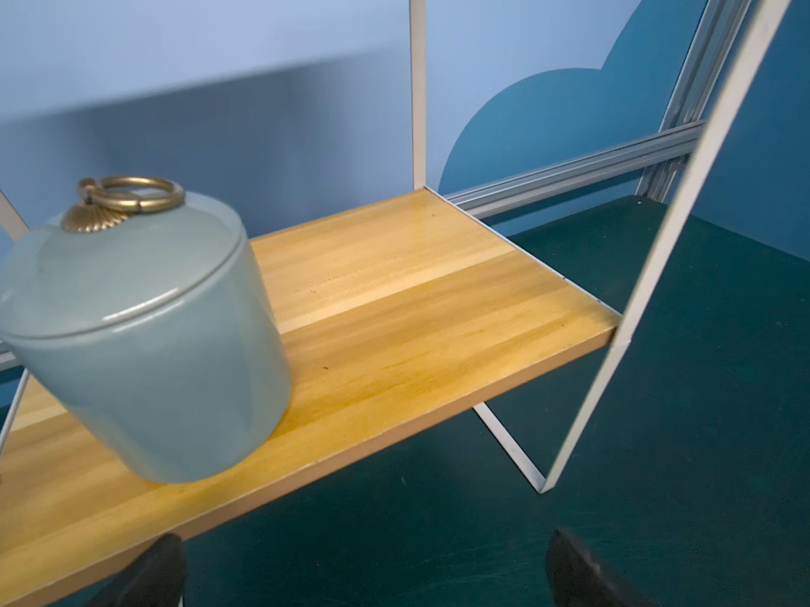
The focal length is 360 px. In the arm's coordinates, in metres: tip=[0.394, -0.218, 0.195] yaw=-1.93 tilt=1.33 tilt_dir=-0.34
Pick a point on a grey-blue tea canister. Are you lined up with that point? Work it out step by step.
Grey-blue tea canister: pixel (123, 298)
Spot straight below the gripper: below the image
Error right in the image: about -0.056 m
Error up in the image: about 0.036 m
Image right, in the arm's axes = (cos(yaw), sin(yaw)) = (cos(-1.93), sin(-1.93)) = (-0.352, -0.936)
Image up, in the arm's axes = (-sin(yaw), cos(yaw)) = (0.936, -0.352)
Move = error right * image right + error up * image up = -0.056 * (-0.352, -0.936) + 0.036 * (0.936, -0.352) = (0.053, 0.040) m
Target = tip + move = (0.394, -0.218) + (0.053, 0.040) = (0.447, -0.178) m
Length of the move = sqrt(0.053^2 + 0.040^2) = 0.066 m
Lined up (within 0.02 m)? 0.066 >= 0.02, so no
